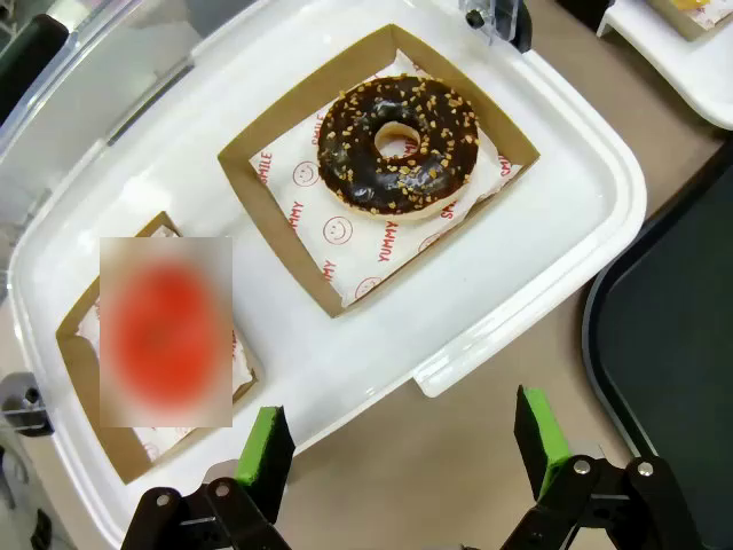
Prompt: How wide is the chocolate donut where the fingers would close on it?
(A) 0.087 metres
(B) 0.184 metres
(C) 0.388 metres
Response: A

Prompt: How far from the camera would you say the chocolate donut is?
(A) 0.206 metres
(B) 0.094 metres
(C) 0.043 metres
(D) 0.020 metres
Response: A

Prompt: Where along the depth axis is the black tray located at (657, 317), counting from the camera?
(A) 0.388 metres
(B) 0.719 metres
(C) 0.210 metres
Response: C

